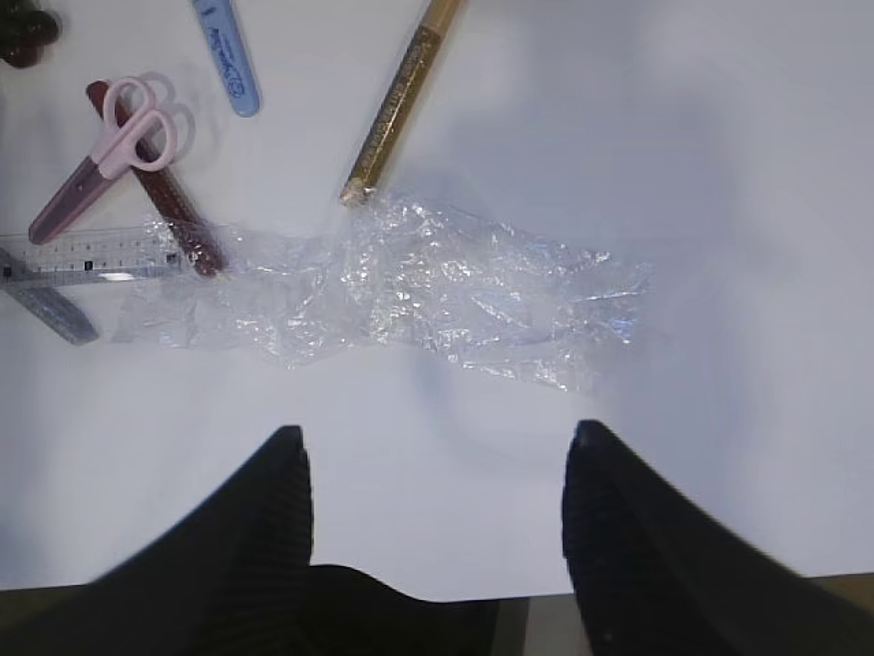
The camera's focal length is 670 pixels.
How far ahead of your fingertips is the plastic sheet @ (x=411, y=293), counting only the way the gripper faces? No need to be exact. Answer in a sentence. The gripper's remaining advance to be level with the plastic sheet @ (x=411, y=293) is 9 inches.
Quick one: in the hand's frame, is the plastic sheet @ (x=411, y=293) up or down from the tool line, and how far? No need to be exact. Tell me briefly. You'd move 3 inches down.
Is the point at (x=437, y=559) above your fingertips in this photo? No.
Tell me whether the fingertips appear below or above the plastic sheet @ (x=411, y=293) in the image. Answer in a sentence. In the image, the fingertips are below the plastic sheet @ (x=411, y=293).
